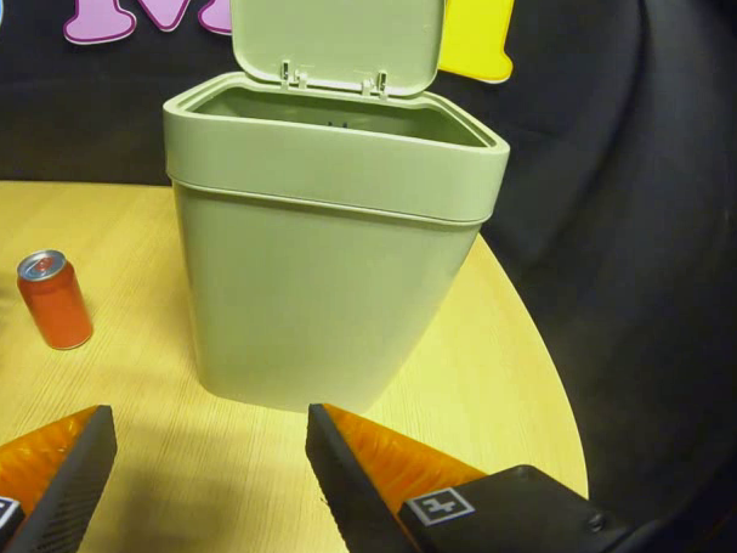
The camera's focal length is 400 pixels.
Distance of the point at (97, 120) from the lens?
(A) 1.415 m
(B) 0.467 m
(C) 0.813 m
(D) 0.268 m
B
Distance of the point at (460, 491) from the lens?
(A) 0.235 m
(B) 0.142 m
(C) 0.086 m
C
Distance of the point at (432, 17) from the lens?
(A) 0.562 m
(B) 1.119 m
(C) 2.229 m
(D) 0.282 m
D
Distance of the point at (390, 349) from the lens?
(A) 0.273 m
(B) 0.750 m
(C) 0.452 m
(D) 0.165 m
A
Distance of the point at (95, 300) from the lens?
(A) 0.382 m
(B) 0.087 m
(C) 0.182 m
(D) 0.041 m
A
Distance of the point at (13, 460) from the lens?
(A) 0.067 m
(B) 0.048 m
A
